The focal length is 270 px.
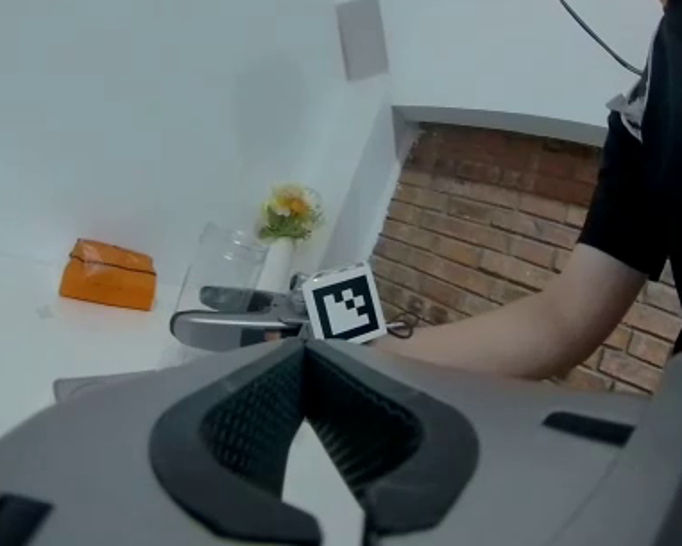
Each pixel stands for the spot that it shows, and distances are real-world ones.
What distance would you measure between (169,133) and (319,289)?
17.38 inches

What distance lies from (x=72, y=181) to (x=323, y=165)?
0.597 metres

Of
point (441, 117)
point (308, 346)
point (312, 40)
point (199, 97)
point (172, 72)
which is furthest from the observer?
point (441, 117)

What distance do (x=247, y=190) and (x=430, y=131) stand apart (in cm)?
60.0

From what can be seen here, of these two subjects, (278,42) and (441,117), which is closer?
(278,42)

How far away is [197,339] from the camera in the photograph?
0.691 ft

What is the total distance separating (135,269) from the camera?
0.381 m

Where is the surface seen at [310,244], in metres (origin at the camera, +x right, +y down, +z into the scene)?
(-0.080, -0.075, 0.711)

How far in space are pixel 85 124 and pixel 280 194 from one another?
417mm

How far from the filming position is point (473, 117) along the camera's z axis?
23.40 inches

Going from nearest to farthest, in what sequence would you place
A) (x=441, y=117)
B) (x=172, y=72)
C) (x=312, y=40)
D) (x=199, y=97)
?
(x=172, y=72), (x=199, y=97), (x=312, y=40), (x=441, y=117)

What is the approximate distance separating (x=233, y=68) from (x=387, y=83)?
43.0 cm

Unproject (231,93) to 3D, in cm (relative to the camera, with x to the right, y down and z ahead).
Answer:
(-22.8, -37.5, 45.8)

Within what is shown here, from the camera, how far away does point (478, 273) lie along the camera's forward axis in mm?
686

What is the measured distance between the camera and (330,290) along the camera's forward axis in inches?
9.40

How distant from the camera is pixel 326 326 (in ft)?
0.782

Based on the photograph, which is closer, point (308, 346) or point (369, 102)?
point (308, 346)

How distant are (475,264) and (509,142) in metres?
0.354

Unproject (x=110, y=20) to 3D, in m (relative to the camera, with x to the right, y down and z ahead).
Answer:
(-0.380, -0.403, 0.222)

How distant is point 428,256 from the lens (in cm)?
75.7

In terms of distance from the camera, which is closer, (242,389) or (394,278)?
(242,389)

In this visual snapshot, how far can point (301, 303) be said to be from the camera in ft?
0.836

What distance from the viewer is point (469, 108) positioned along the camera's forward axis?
56.3cm
